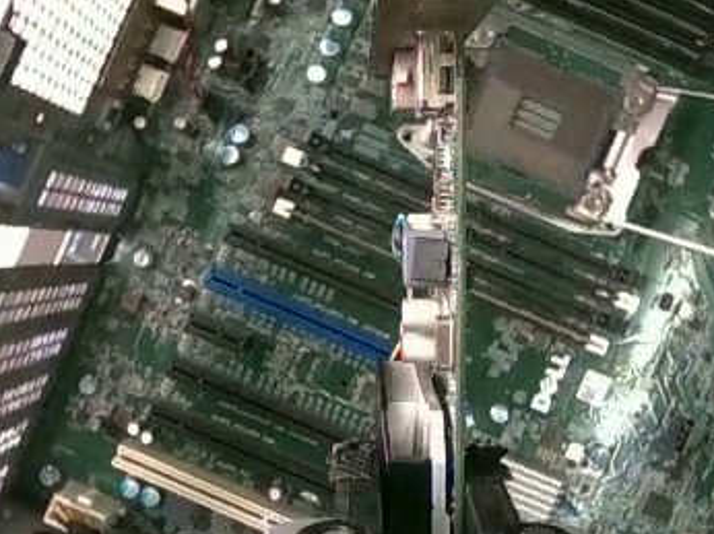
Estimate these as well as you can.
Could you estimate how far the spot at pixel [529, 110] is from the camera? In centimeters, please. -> approx. 34.2 centimeters
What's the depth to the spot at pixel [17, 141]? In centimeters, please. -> approx. 23.8 centimeters
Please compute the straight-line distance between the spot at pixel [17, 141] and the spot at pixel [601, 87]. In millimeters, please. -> approx. 231 millimeters
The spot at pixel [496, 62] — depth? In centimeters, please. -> approx. 34.1 centimeters
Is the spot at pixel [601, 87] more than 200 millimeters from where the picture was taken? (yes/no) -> yes
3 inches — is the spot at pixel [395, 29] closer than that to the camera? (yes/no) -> no
